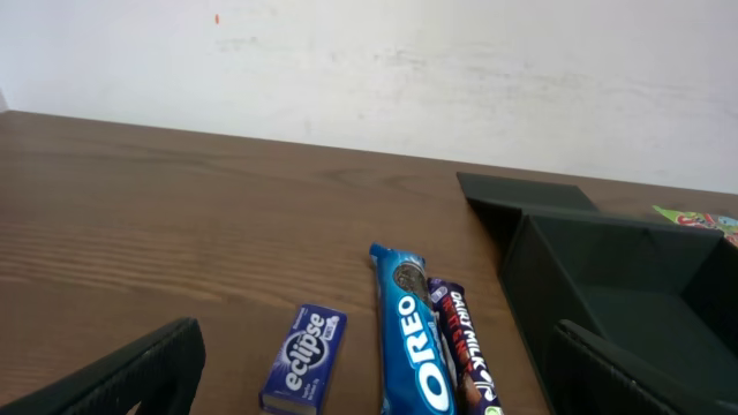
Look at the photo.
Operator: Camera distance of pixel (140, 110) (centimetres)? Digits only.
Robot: 60.2
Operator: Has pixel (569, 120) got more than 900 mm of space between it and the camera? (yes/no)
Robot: No.
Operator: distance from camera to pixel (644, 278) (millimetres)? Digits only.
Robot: 382
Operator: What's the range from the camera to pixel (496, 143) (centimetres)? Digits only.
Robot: 63.3
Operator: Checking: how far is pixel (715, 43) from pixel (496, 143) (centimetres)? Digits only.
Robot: 34.2
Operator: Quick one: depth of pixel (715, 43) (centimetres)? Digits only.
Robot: 55.6
